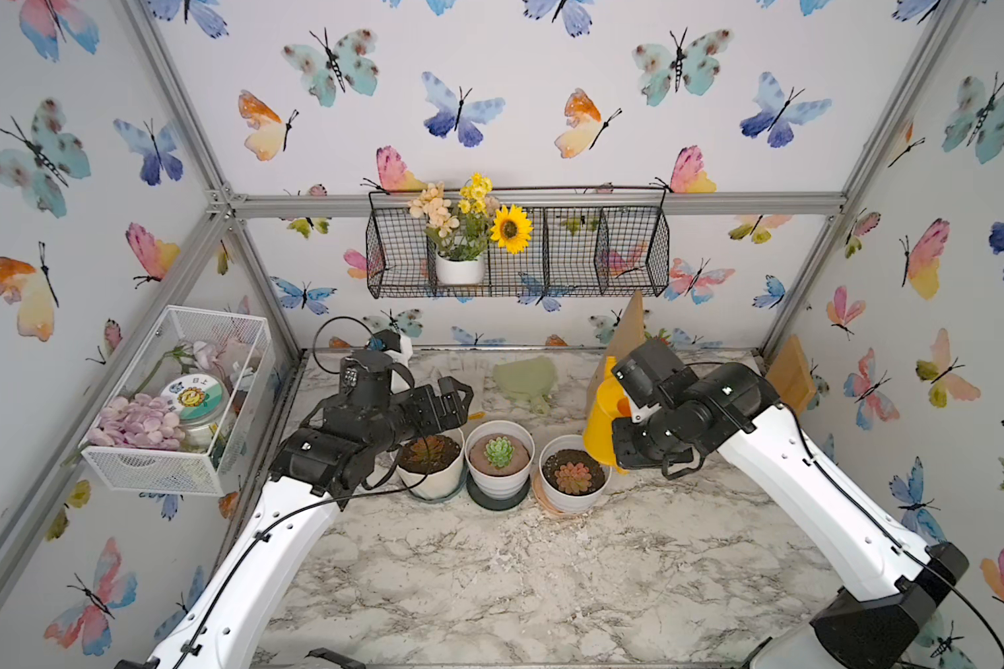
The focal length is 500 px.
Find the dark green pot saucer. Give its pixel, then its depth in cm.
(493, 503), 95.6 cm
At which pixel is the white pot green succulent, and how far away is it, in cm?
(500, 453), 91.7 cm
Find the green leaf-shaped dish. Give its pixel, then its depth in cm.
(533, 379), 118.9 cm
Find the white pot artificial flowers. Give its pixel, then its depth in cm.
(464, 227), 87.6 cm
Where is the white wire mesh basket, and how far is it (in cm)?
(174, 423), 62.9 cm
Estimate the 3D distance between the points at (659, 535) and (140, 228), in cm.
101.8
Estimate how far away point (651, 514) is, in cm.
96.4
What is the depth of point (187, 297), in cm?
81.0
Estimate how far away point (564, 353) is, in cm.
125.1
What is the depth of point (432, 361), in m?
1.230
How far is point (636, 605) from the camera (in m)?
0.852
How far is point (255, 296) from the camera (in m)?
1.079
